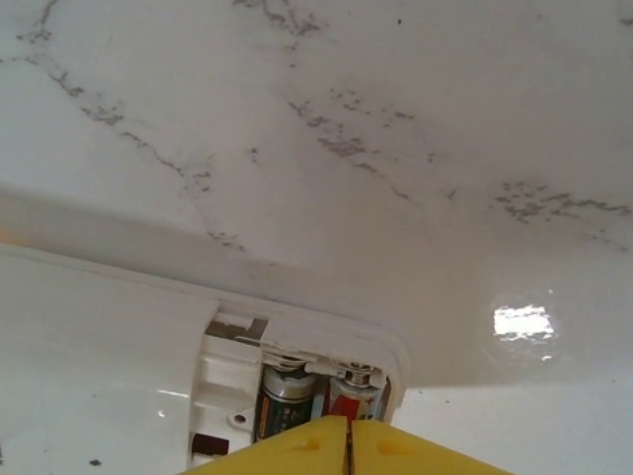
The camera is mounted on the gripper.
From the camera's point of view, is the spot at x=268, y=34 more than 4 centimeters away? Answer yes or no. Yes
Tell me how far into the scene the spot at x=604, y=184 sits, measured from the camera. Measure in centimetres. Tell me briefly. The distance between the lens and the spot at x=604, y=184 is 7.8 centimeters.
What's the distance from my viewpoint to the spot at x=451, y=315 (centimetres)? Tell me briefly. Seen from the camera, the spot at x=451, y=315 lies at a depth of 9.3 centimeters.
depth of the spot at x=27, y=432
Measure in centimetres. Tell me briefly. The spot at x=27, y=432 is at a depth of 10.0 centimeters.
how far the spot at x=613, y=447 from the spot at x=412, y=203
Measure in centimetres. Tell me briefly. The distance of the spot at x=613, y=447 from the spot at x=412, y=203 is about 6.3 centimeters.
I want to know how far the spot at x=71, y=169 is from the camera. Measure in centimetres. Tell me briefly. The spot at x=71, y=169 lies at roughly 9.6 centimeters from the camera.
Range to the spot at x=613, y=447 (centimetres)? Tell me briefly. The camera is separated from the spot at x=613, y=447 by 9.7 centimeters.
